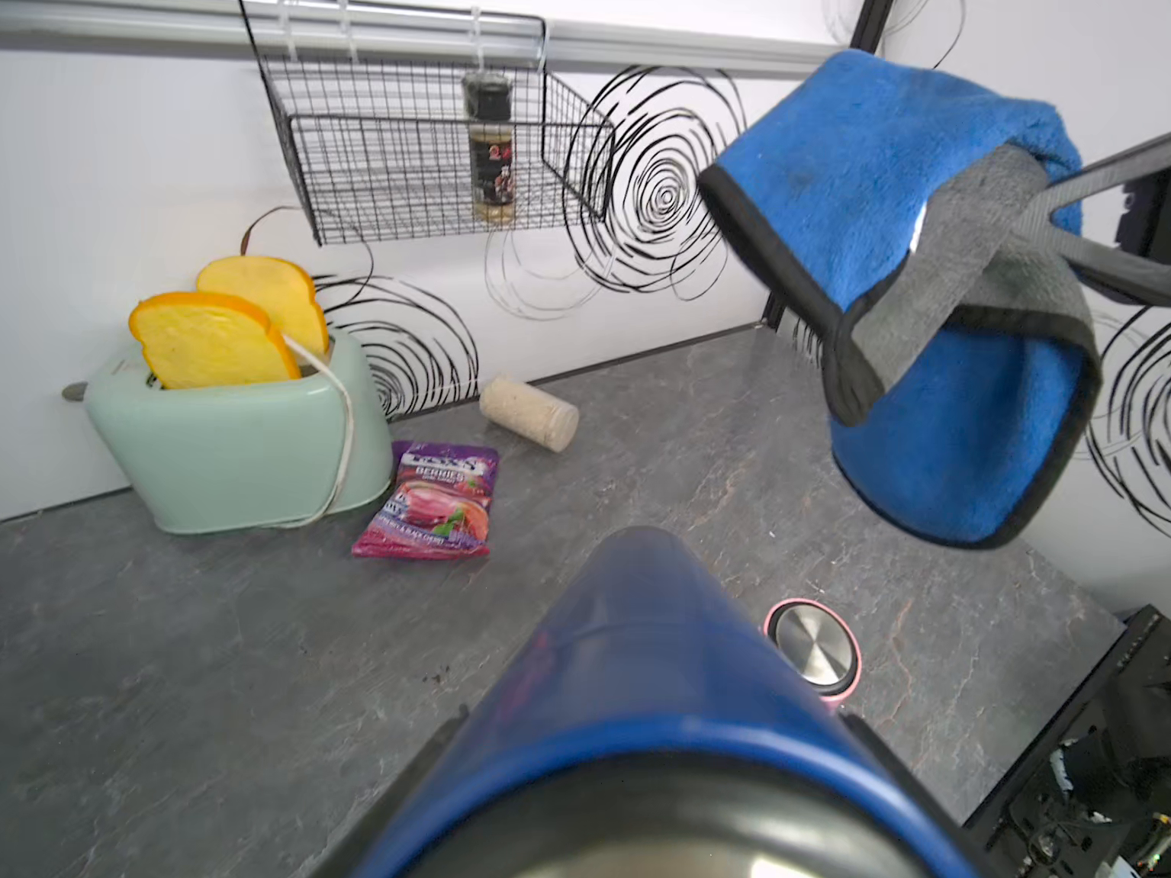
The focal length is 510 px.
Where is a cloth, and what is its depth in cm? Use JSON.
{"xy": [961, 367], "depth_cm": 24.1}
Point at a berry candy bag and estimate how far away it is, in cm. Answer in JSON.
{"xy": [432, 523], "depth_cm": 55.9}
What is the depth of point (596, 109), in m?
0.64
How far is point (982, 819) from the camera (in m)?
0.47
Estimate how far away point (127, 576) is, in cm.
50.9
